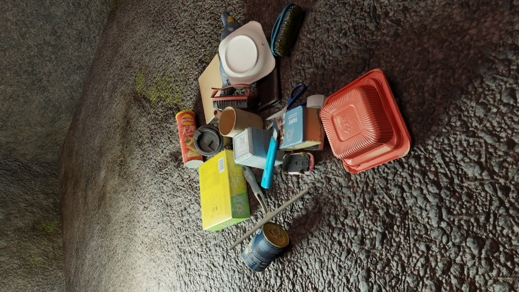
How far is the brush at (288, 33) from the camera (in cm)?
101.9
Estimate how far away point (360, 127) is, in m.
0.72
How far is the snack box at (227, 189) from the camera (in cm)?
112.4
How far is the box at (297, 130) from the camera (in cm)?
88.2
